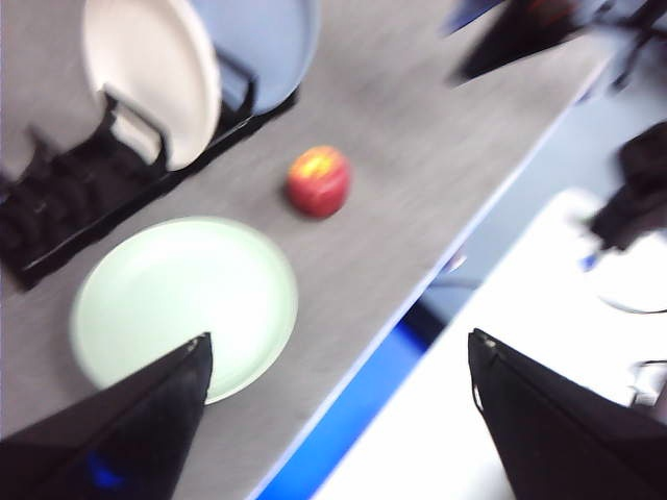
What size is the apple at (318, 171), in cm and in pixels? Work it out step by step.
Actual size ≈ 8.0 cm
Edges: (318, 146), (318, 217)
Apparent size = 217 - 146 = 71 px
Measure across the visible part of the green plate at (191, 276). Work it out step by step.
Actual size ≈ 20.6 cm
Edges: (79, 291), (294, 322)
Apparent size = sqrt((294 - 79)^2 + (322 - 291)^2) = 217 px
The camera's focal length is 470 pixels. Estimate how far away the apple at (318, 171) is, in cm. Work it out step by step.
Distance from the camera = focal length * actual size / apparent size = 470 * 8.0 / 71 = 53.0 cm
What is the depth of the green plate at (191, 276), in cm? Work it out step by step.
Distance from the camera = focal length * actual size / apparent size = 470 * 20.6 / 217 = 44.6 cm
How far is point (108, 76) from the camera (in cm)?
55.1
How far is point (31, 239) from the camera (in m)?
0.47
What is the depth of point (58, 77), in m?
0.64
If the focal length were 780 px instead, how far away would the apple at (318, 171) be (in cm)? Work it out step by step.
Distance from the camera = focal length * actual size / apparent size = 780 * 8.0 / 71 = 87.9 cm
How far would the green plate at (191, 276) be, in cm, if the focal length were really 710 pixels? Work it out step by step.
Distance from the camera = focal length * actual size / apparent size = 710 * 20.6 / 217 = 67.4 cm
